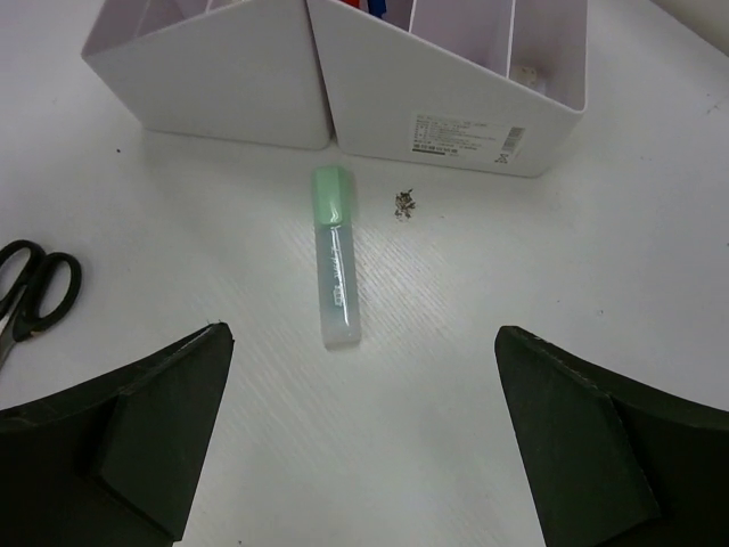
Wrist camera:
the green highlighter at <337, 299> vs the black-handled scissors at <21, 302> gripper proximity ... The green highlighter.
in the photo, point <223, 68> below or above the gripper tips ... Above.
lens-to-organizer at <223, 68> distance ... 24.4 centimeters.
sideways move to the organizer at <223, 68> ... Left: 7.6 centimeters.
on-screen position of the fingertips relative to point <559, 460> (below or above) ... Above.
